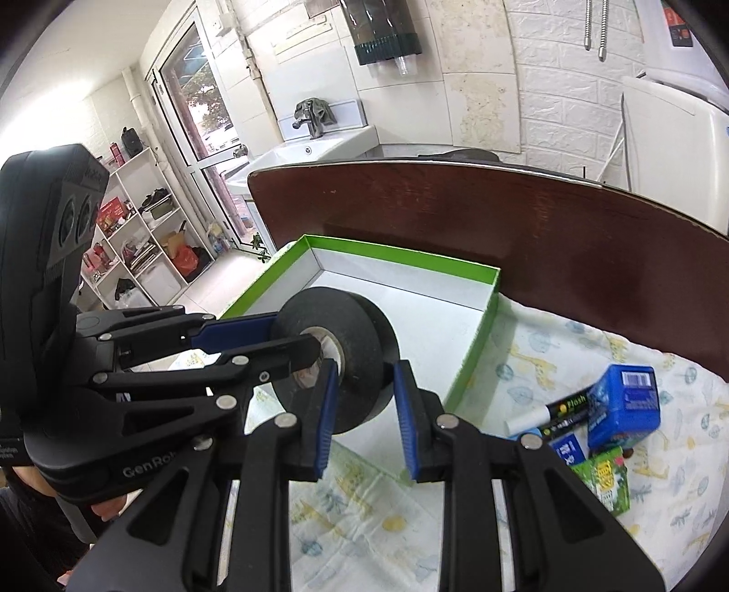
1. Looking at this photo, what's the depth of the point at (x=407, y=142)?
29.5 in
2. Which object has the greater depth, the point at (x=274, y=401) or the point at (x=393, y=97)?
The point at (x=393, y=97)
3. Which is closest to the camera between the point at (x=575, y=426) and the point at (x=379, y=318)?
The point at (x=379, y=318)
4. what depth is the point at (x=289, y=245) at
18.6 in
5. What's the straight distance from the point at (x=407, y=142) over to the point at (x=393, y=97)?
5.9 in
